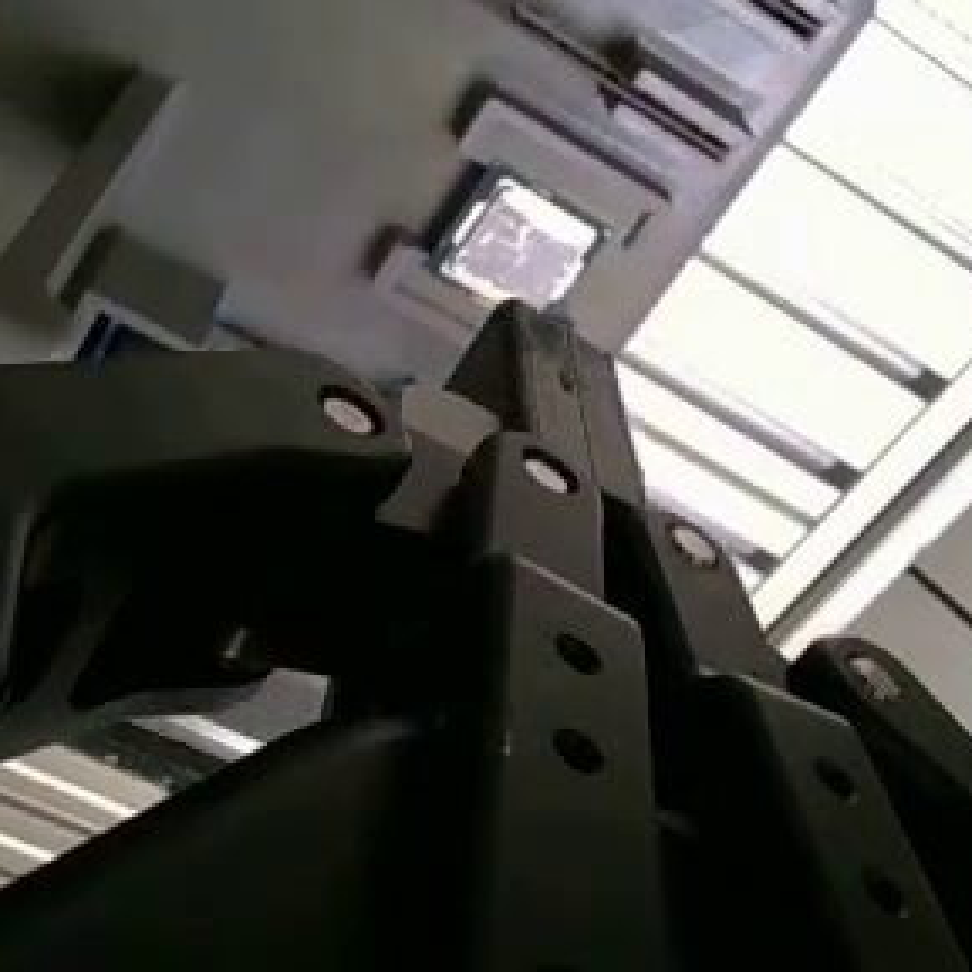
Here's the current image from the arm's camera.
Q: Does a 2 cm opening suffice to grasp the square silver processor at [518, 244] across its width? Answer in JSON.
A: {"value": false}
